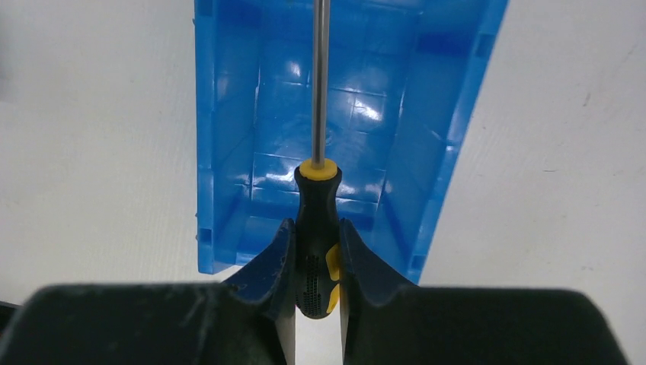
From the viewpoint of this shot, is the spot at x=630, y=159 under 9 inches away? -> no
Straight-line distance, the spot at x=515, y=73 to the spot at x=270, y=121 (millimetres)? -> Approximately 213 millimetres.
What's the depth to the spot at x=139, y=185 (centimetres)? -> Maybe 32.4 centimetres.
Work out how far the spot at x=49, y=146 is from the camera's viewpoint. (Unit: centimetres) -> It's roughly 30.9 centimetres from the lens.
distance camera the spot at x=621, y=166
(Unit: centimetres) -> About 30.9 centimetres from the camera.
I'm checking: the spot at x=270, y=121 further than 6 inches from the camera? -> yes
